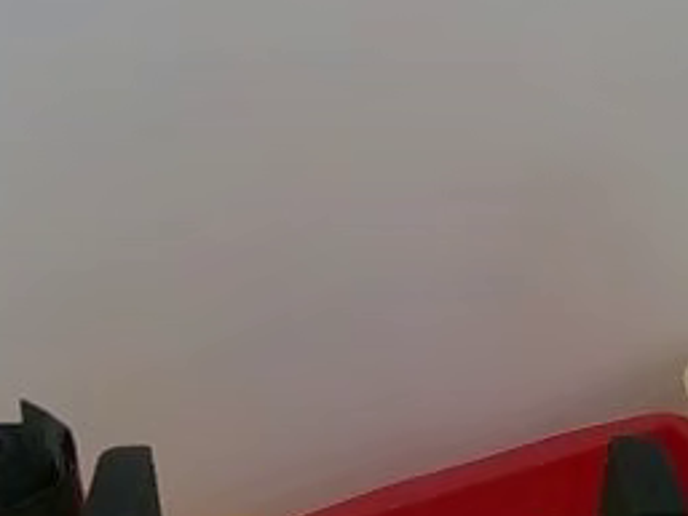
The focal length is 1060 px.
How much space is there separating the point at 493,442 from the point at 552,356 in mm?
45

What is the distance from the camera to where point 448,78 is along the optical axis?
1.271 ft

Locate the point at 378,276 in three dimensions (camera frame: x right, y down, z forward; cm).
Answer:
(1.3, 0.8, 40.5)

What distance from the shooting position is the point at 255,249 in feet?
1.25

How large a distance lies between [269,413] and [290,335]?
0.03m

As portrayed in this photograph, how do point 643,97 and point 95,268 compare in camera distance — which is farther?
point 643,97

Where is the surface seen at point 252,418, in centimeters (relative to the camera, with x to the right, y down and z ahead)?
(-3.5, 6.2, 40.3)

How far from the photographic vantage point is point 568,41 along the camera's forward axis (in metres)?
0.40

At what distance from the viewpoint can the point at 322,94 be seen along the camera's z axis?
0.37 meters

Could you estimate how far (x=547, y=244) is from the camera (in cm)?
43.1

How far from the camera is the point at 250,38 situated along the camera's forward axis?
0.35m

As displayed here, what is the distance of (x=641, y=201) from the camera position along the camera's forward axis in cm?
44.2

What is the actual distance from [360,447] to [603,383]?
0.385 ft

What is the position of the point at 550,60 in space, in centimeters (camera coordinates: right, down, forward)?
(7.7, -7.4, 40.1)

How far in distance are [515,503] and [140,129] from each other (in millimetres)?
205

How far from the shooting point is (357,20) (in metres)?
0.37

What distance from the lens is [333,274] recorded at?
0.40 meters

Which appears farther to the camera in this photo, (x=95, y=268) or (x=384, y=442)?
(x=384, y=442)

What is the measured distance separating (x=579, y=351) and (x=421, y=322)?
0.266ft

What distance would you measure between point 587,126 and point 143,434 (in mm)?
208
